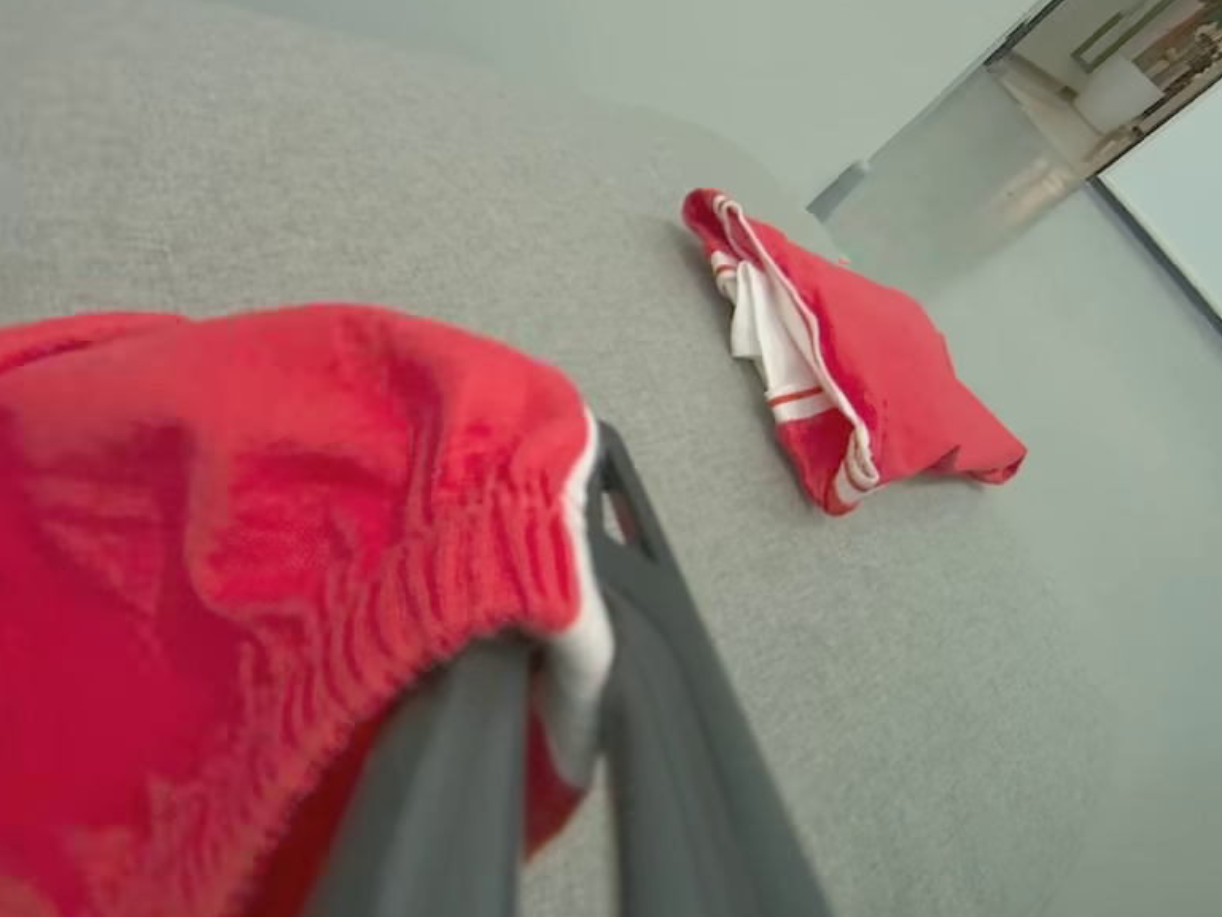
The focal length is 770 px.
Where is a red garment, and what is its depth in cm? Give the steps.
Position in the image: (883, 419)
Edge pixels: (708, 190), (918, 474)
Size in the image = √((918 - 708)² + (474 - 190)²) = 353 px
Physical size ≈ 17.1 cm
Distance from the camera = focal length × physical size / size in the image = 770 × 17.1 / 353 = 37.3 cm
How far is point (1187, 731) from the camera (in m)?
1.294
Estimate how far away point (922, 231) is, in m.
2.060
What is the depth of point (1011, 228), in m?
2.510
